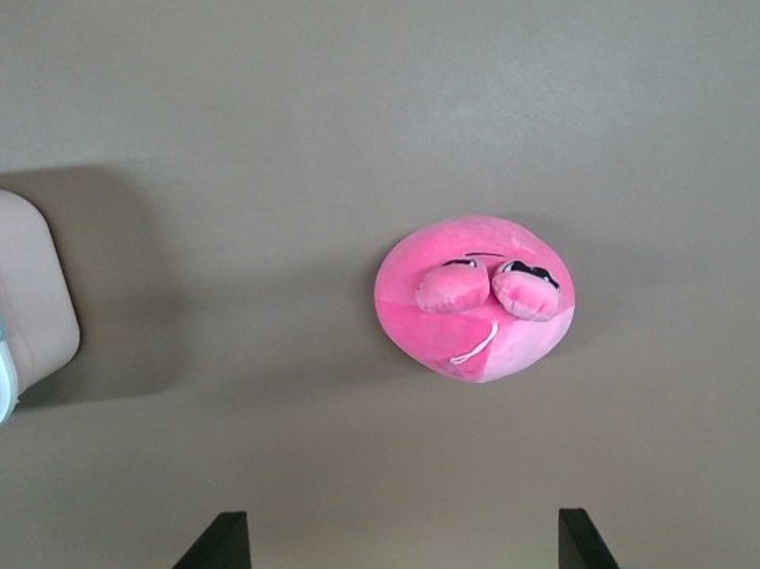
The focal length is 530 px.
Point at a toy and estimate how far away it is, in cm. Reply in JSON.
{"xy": [472, 295], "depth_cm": 38.1}
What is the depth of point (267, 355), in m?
0.59
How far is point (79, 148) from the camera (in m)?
0.53
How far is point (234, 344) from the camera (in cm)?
59.0
